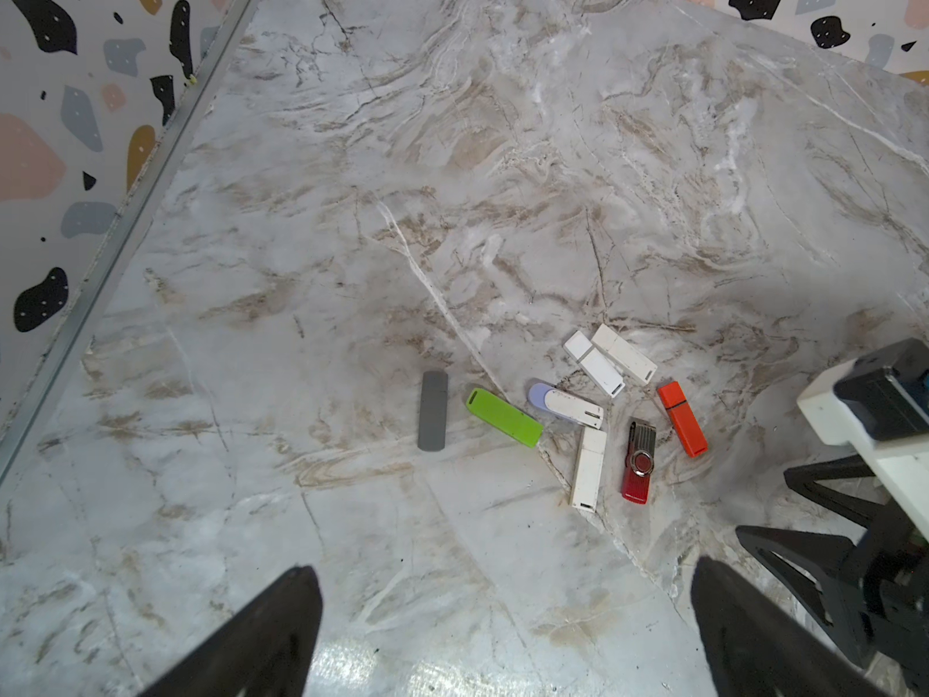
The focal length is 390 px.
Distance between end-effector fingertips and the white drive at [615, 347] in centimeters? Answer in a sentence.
It's 23.9 cm.
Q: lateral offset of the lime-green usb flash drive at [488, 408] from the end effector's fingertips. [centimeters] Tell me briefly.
About 1.4 cm left.
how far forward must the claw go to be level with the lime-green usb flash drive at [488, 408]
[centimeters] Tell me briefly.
Still 17.5 cm.
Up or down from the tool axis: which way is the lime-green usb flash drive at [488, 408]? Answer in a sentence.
Go down.
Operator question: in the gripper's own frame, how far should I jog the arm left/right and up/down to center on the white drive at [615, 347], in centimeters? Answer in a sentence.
The gripper should go 8.6 cm right and 4.2 cm down.
